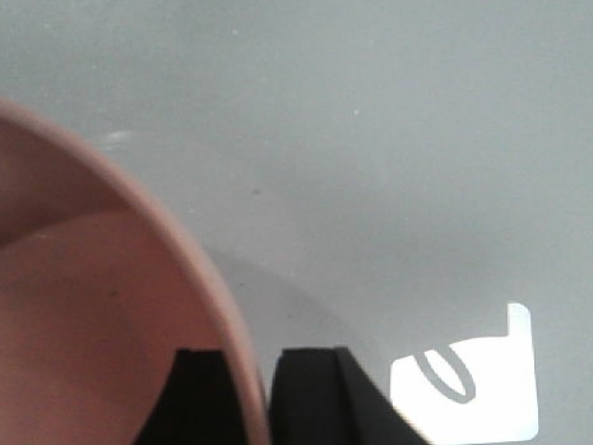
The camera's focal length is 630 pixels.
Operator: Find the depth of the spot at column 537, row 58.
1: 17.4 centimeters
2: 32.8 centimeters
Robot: 1
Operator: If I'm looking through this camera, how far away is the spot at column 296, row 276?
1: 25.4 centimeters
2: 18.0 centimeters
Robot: 2
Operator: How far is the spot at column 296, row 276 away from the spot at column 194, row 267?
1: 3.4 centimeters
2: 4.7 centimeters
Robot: 1
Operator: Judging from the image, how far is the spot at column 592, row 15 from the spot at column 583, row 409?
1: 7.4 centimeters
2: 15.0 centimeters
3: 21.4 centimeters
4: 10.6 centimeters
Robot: 4
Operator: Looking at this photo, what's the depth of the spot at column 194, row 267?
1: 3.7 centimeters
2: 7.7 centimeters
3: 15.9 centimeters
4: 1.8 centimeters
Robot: 3
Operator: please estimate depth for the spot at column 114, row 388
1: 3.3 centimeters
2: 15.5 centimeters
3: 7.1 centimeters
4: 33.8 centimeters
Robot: 2
